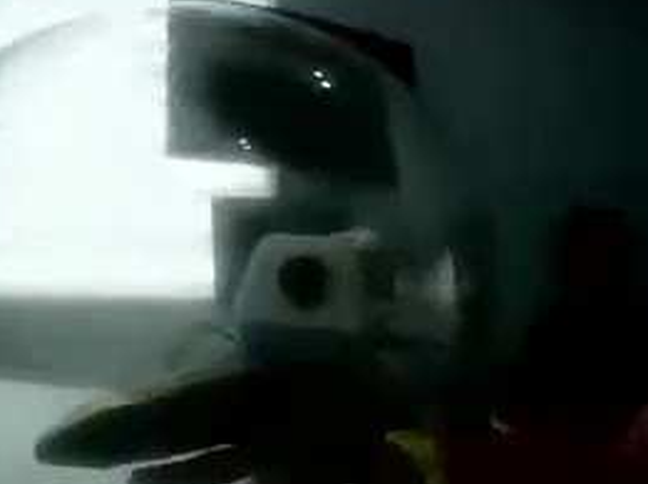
(1) What's the camera's distance to the spot at column 552, row 251?
Solution: 140 cm
(2) distance camera the spot at column 495, row 85
Solution: 145 cm
(3) How far is the spot at column 45, row 11 to the spot at column 547, row 120?
Solution: 164 cm
